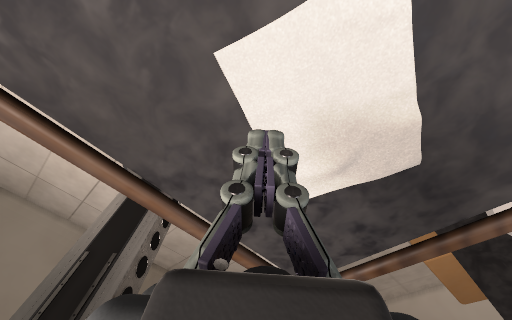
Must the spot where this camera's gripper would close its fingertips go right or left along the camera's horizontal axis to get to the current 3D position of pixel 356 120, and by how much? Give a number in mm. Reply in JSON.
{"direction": "right", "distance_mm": 104}

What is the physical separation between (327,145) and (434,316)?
2444 mm

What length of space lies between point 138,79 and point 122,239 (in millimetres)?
586

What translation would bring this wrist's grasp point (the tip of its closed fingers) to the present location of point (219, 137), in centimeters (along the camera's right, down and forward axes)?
(-5.0, -2.4, 11.1)

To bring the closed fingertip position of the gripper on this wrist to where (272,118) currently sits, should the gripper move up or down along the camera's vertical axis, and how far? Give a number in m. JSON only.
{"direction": "up", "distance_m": 0.043}

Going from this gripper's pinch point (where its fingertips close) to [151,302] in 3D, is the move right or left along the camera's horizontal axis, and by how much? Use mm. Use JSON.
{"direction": "left", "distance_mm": 19}

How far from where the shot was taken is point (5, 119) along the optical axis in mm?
236

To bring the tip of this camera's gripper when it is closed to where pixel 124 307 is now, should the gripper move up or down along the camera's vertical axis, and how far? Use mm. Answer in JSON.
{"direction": "down", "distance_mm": 34}

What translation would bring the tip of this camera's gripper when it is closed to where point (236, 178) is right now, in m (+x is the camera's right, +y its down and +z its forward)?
(-0.017, 0.013, -0.029)

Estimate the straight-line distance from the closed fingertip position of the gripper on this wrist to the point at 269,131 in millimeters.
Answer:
17

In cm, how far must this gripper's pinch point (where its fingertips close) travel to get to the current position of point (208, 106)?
12.1

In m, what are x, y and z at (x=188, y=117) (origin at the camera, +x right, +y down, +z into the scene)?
(-0.077, -0.048, 0.238)

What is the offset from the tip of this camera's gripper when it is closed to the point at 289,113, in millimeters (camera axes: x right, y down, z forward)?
(30, -48, 89)

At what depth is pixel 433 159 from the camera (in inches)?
9.96

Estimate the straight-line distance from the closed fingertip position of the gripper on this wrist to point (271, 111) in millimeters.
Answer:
102

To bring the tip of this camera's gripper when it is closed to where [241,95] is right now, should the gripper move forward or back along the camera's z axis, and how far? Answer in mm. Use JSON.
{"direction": "forward", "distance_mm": 80}

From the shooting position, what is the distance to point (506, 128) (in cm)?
22.7

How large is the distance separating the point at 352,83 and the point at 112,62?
241 millimetres

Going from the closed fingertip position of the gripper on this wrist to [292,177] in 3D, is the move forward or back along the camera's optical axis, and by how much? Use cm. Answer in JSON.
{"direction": "back", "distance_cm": 2.7}

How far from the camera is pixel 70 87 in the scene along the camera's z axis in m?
0.226
